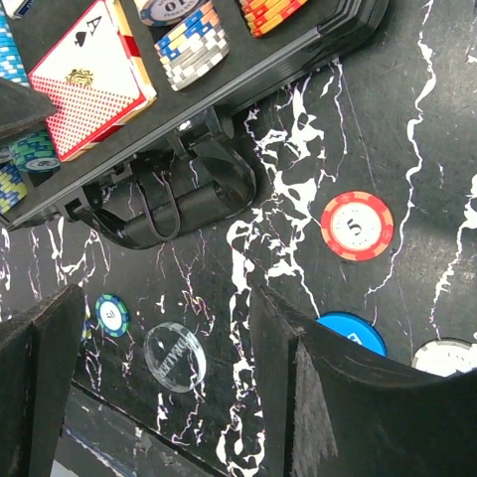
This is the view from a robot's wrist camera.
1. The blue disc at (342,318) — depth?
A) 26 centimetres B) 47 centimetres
A) 26 centimetres
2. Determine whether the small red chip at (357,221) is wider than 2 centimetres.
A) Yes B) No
A) Yes
